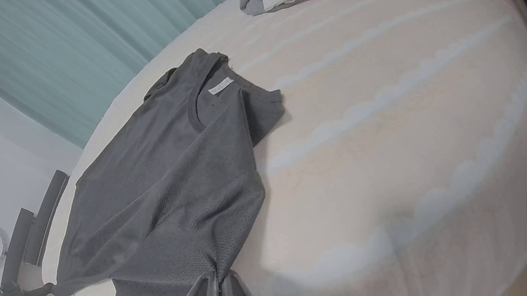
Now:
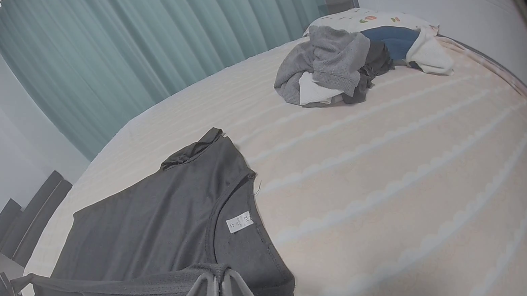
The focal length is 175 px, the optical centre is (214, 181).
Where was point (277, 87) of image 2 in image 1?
[243, 8]
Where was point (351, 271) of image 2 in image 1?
[345, 99]
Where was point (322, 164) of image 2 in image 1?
[291, 37]
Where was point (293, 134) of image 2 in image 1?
[261, 30]
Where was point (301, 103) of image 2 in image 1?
[266, 9]
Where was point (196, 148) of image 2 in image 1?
[171, 76]
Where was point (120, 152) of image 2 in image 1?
[109, 121]
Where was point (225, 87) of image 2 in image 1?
[198, 31]
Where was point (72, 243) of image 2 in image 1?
[75, 210]
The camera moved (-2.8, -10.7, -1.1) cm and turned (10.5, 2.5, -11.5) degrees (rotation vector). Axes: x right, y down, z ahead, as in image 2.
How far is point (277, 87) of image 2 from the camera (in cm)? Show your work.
Same point in image 1: (243, 8)
Lens distortion: too large to triangulate
Depth by eye ≈ 42.5 cm
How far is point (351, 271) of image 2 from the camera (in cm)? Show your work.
Same point in image 1: (345, 99)
Lens distortion: too large to triangulate
Depth by eye ≈ 13.0 cm
